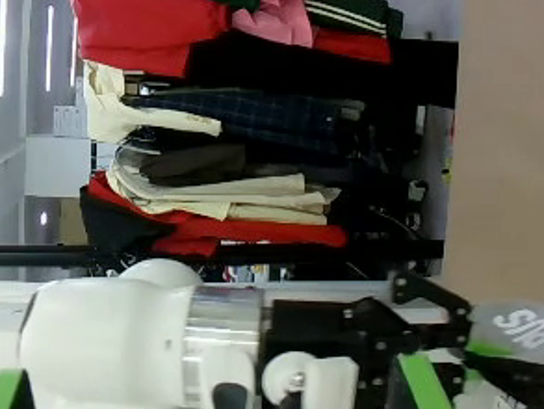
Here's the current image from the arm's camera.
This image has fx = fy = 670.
**Question:** Point (x=492, y=211) and point (x=173, y=26): which is further from the camera?
**Answer:** Point (x=173, y=26) lies farther out.

**Question:** So how far away from us is point (x=13, y=181) in this picture (cm)?
**Answer:** Looks like 511cm.

**Question:** quick q: point (x=335, y=224) farther from cam than point (x=286, y=303)?
**Answer:** yes

**Question:** Need the farther of point (x=8, y=158) and point (x=444, y=186) from the camera.
**Answer:** Point (x=8, y=158), it's more distant.

**Question:** How far apart, point to point, are point (x=286, y=303) and point (x=173, y=26) (cm)?
**Answer:** roughly 141cm

